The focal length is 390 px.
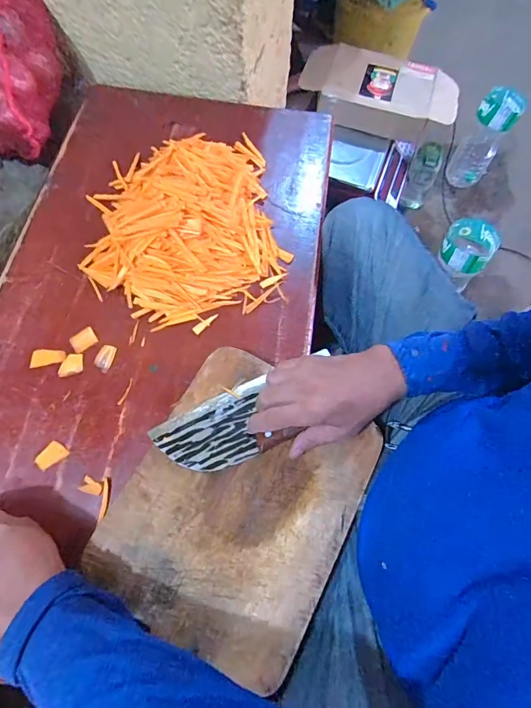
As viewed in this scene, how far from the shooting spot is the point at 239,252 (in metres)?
0.563

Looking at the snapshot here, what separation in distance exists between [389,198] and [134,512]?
91.0 centimetres

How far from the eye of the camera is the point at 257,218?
583 millimetres

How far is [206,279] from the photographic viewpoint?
54.0cm

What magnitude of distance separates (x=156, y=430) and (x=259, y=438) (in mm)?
121

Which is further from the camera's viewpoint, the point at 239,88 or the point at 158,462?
the point at 239,88

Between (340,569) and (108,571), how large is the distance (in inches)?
9.65

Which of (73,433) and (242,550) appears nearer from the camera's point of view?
(242,550)

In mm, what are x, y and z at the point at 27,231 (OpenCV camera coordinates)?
(-353, -183, 580)

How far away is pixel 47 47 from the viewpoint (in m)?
0.690

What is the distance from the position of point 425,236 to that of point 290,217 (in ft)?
2.317

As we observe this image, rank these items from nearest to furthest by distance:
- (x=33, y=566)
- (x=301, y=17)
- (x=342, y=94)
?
1. (x=33, y=566)
2. (x=342, y=94)
3. (x=301, y=17)

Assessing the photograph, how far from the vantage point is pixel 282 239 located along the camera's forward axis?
58.8cm

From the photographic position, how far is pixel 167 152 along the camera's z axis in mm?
602

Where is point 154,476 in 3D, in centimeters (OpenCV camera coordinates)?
(-12.2, 13.5, 44.0)

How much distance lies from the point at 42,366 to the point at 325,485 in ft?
1.260

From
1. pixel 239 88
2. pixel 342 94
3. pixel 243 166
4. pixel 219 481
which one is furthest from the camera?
pixel 342 94

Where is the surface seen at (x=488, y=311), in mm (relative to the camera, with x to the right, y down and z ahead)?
(601, -115, 1046)

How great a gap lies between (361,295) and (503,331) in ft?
0.602

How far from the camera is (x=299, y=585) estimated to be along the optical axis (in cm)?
40.3

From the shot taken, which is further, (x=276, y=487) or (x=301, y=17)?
(x=301, y=17)

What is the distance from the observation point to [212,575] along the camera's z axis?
0.405 m

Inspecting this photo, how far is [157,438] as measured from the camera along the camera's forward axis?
0.450 m
